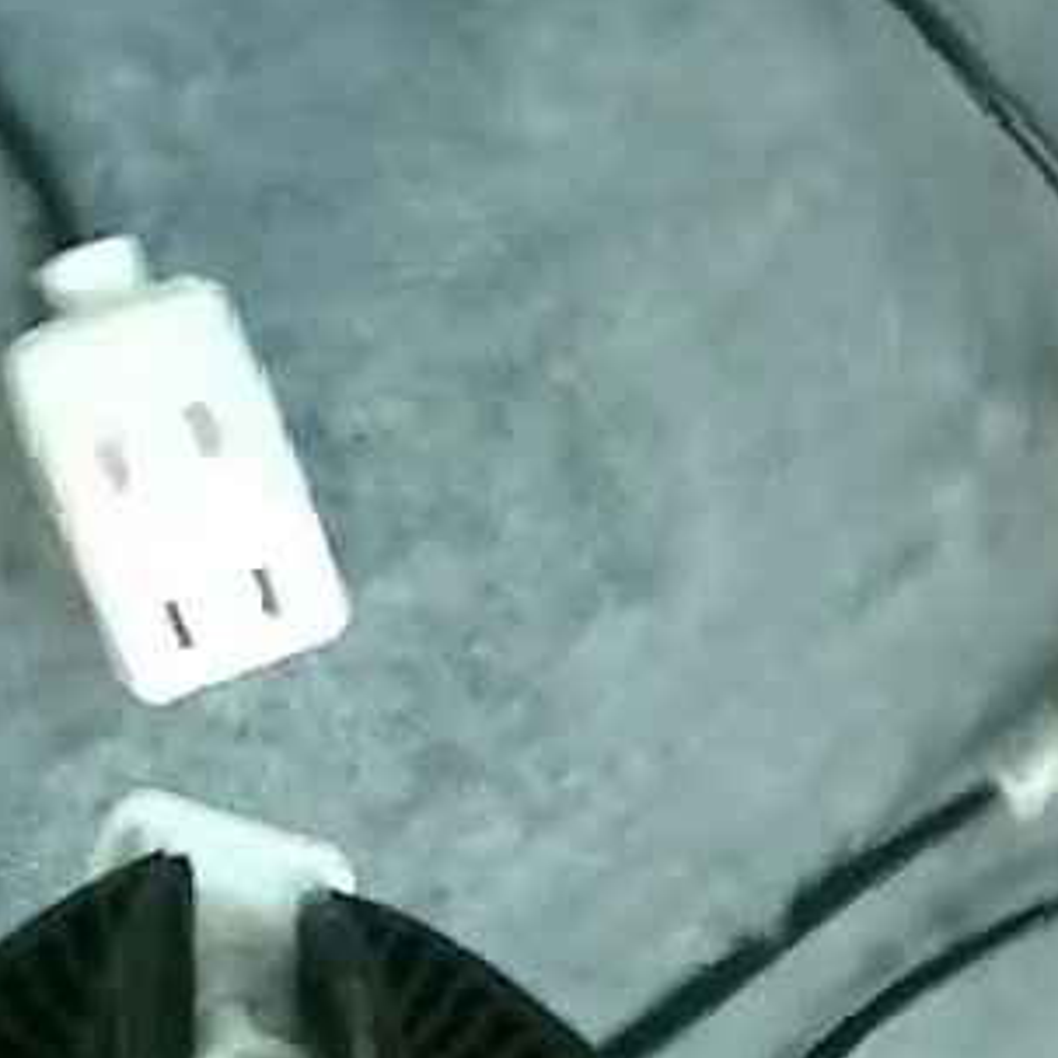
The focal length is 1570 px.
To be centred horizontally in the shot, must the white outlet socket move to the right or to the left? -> right
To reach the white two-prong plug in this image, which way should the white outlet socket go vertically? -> down
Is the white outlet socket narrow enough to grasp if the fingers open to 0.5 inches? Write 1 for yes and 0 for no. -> 0
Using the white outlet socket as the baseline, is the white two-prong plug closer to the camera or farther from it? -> closer
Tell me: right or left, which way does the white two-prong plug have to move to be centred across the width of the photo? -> right
